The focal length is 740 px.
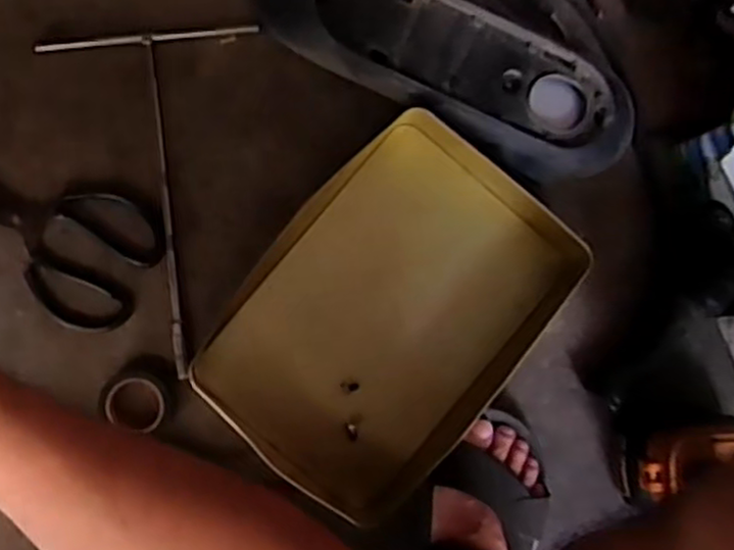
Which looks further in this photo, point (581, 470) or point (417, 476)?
point (581, 470)

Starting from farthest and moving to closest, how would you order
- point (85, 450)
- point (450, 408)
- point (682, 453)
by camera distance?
point (450, 408) > point (682, 453) > point (85, 450)

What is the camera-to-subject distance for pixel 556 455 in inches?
27.76

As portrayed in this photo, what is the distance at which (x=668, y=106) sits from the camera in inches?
28.49

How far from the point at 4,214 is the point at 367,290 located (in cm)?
32.9

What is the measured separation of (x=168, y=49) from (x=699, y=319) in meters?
0.545

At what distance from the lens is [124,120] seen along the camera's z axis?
2.135 ft

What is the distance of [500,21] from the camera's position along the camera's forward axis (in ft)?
2.203

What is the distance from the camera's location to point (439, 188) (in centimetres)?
69.3

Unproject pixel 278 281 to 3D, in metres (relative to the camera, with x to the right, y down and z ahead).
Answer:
(-0.081, 0.006, 0.664)

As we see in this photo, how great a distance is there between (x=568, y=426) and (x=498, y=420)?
0.087m

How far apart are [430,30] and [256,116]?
17.1 centimetres

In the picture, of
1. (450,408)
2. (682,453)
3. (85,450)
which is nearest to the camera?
(85,450)

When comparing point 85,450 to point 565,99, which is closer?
point 85,450

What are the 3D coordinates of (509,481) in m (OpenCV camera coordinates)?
(0.123, 0.180, 0.647)

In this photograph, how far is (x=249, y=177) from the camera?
0.669 m

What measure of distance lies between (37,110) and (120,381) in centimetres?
25.3

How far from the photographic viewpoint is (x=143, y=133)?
0.653m

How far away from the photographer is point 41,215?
24.93 inches

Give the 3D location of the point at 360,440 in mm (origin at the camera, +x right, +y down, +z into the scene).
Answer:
(-6, 150, 665)

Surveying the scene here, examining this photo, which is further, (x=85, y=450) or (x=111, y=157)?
(x=111, y=157)

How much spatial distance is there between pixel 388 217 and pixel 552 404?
23.7 cm

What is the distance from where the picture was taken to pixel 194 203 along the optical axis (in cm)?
66.1
